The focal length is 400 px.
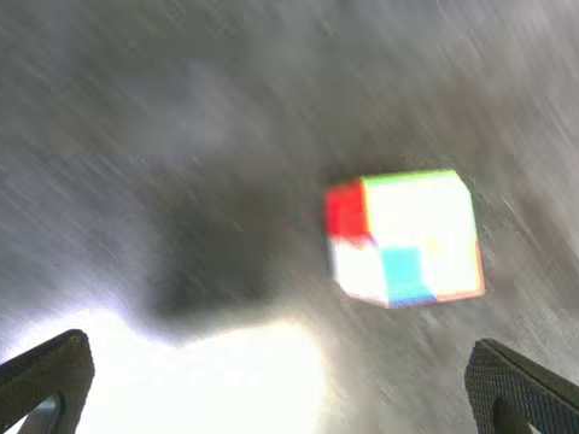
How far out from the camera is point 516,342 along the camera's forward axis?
24.8 cm

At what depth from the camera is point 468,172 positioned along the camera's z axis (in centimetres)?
24.9

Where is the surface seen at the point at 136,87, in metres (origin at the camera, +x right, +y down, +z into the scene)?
(-0.080, -0.068, 0.206)

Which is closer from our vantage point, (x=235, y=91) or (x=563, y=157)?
(x=235, y=91)

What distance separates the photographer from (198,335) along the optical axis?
20.3cm

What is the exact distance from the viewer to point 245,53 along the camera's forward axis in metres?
0.221

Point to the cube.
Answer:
(405,236)

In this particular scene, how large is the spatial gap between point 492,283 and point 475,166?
0.074m

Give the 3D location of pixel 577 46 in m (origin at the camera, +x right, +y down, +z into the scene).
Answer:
(0.198, -0.118, 0.276)

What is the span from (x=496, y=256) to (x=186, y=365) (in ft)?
0.641

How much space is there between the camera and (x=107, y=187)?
0.199 metres

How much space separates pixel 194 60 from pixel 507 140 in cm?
20.0

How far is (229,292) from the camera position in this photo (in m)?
0.208

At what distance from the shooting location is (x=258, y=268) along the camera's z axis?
0.700 ft

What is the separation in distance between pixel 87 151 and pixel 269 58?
0.363 ft

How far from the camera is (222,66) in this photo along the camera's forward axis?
0.218m

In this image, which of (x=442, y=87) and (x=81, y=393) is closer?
(x=81, y=393)

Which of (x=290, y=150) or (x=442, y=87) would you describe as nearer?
(x=290, y=150)
